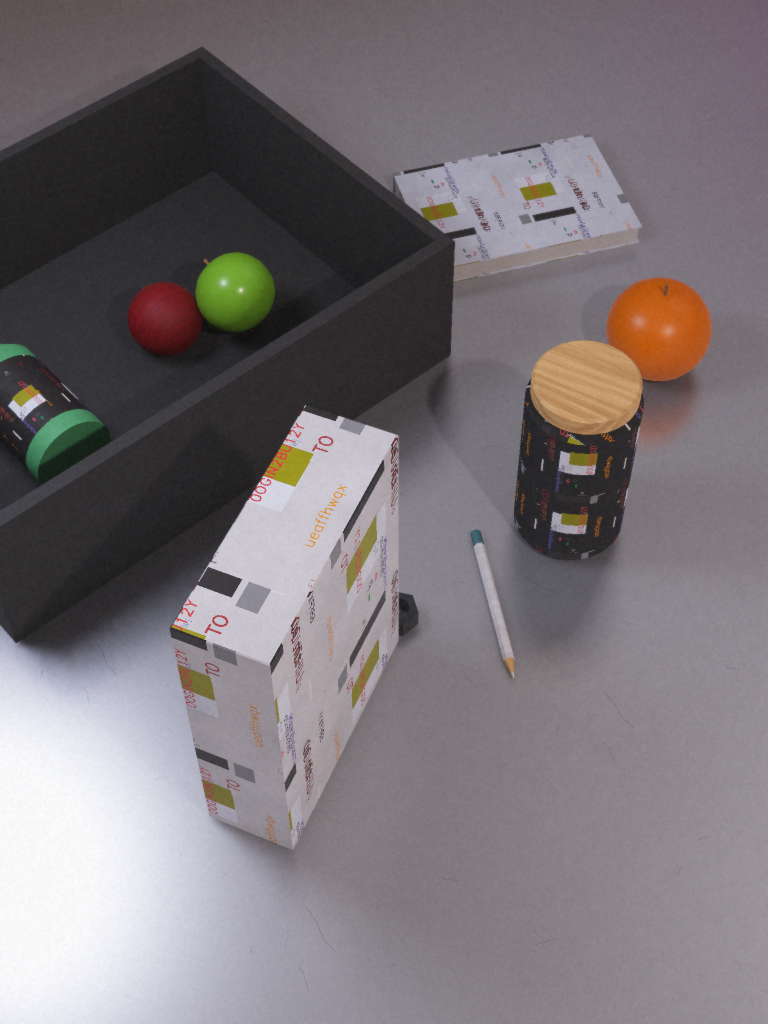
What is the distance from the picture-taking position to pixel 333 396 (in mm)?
1159

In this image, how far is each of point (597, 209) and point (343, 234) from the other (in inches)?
8.64

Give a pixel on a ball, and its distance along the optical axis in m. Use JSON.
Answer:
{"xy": [164, 319], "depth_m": 1.191}

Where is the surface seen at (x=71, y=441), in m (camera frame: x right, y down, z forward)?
(-0.220, -0.050, 1.121)

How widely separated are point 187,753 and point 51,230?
47.6 cm

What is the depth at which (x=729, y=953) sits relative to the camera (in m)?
0.946

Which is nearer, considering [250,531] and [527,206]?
[250,531]

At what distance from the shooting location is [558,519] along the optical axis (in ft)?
3.534

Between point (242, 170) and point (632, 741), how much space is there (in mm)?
589

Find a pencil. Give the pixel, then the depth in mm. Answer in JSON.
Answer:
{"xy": [493, 600], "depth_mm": 1090}

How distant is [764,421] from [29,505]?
0.548 meters

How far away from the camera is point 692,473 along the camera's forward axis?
45.84 inches

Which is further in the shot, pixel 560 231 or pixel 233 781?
pixel 560 231

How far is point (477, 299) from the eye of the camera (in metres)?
1.272

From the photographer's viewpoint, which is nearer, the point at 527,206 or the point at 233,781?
the point at 233,781

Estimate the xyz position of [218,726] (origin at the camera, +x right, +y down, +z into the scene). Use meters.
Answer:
(-0.093, 0.121, 0.894)

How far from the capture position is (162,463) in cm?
106.6

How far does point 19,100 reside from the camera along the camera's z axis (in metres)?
1.425

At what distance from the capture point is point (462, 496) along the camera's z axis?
1153 millimetres
